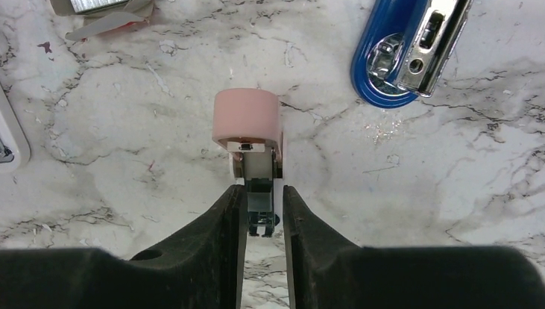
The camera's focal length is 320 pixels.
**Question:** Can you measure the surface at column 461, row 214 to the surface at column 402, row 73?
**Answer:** 10.6 cm

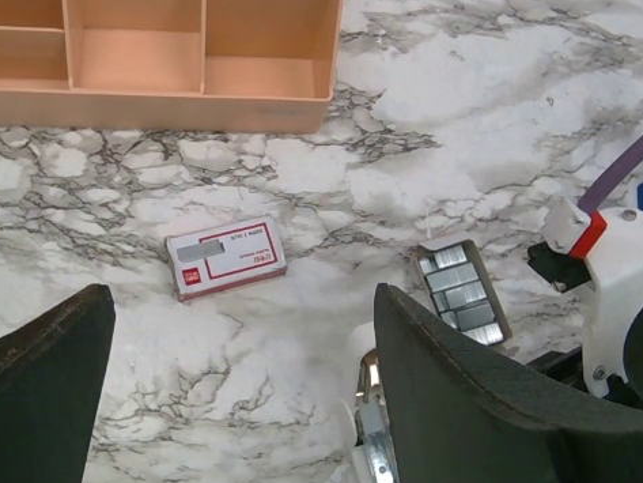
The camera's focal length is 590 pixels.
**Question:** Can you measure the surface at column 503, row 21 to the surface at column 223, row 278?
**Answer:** 31.5 cm

